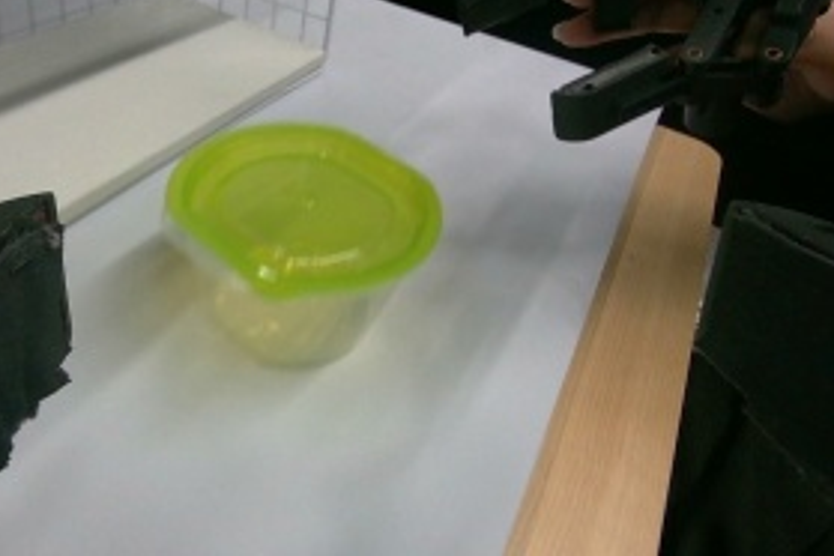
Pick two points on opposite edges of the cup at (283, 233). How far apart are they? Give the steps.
Physical size: about 9.9 cm
Edges: (215, 313), (363, 140)
Size in the image = sqrt((363 - 215)^2 + (313 - 140)^2) = 228 px
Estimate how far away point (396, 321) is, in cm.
29.2
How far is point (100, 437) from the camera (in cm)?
22.7
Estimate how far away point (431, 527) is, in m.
0.22
